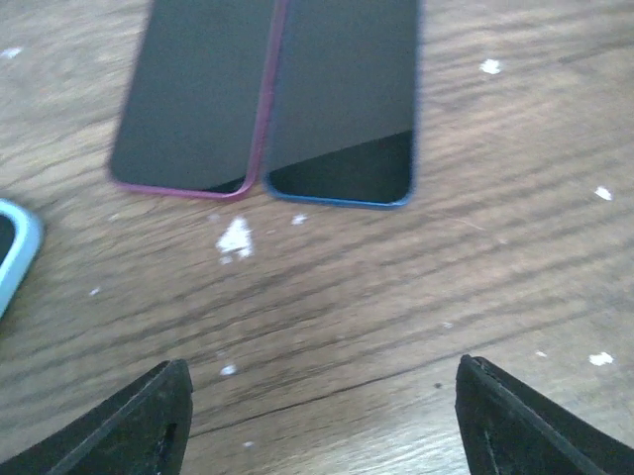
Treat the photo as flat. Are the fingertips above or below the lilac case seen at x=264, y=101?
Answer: In the photo, the fingertips are below the lilac case seen at x=264, y=101.
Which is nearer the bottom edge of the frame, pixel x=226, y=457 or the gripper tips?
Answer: Pixel x=226, y=457 is closer to the bottom edge than the gripper tips.
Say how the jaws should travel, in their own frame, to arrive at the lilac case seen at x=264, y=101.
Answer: Expressed in the hand's own frame, the displacement to the lilac case seen at x=264, y=101 is 1 inch left, 2 inches up and 5 inches forward.
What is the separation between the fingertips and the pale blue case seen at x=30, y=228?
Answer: The pale blue case seen at x=30, y=228 sits 6 inches from the gripper's fingertips.
